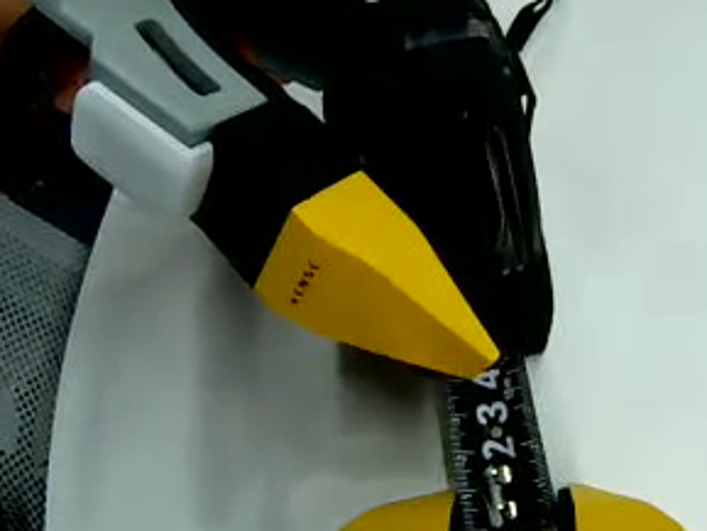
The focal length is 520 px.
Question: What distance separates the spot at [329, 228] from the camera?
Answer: The depth is 0.094 m.

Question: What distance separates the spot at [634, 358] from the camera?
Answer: The depth is 0.125 m.

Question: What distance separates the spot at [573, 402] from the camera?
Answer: The depth is 0.127 m.

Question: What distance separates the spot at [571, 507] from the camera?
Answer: The depth is 0.090 m.

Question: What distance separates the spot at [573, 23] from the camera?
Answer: The depth is 0.205 m.

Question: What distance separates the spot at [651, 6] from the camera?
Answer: The depth is 0.196 m.

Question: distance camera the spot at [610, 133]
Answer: About 0.166 m from the camera.

